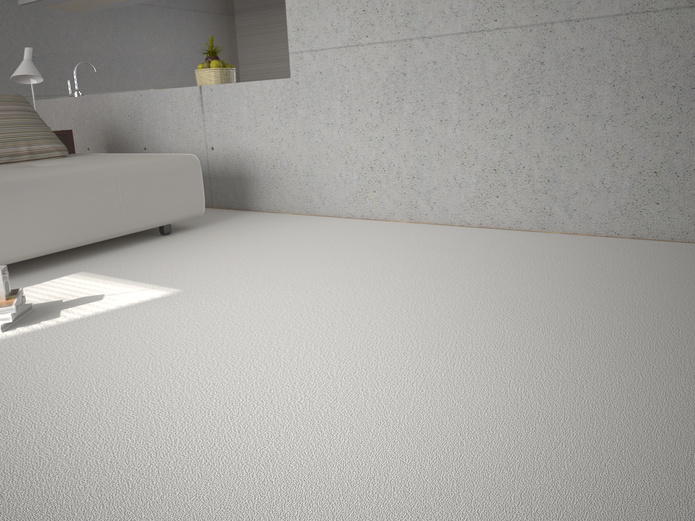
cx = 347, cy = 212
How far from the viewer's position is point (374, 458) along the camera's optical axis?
4.59 ft

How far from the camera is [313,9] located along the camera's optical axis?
13.6 ft

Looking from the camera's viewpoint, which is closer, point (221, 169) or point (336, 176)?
point (336, 176)

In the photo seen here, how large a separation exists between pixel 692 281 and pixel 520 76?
4.94ft

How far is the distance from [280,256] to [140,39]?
6.24 metres

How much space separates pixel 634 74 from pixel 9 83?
21.8 feet

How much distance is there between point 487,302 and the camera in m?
2.40

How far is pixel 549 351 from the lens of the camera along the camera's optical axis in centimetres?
192

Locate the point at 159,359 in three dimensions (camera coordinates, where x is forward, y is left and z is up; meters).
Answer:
(2.02, 0.64, -0.50)

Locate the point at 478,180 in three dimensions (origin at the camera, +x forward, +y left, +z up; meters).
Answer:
(3.72, -0.81, 0.20)

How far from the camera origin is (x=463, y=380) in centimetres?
175

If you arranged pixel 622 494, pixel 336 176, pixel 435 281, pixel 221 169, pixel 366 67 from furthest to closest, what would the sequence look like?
pixel 221 169 > pixel 336 176 > pixel 366 67 > pixel 435 281 > pixel 622 494

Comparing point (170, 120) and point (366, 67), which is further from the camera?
point (170, 120)

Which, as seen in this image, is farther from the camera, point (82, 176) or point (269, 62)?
point (269, 62)

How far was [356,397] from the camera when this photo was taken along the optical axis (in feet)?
5.55

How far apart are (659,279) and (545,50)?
1.45 m

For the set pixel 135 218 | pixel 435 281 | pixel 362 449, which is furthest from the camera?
pixel 135 218

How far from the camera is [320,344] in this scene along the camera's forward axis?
2.08 meters

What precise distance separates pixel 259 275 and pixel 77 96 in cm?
388

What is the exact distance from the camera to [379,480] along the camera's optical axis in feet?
4.31

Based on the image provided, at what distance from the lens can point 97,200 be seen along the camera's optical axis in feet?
11.5

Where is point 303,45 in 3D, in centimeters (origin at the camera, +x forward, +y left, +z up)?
(425, 31, 119)

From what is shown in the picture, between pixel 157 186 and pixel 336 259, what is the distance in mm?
1409
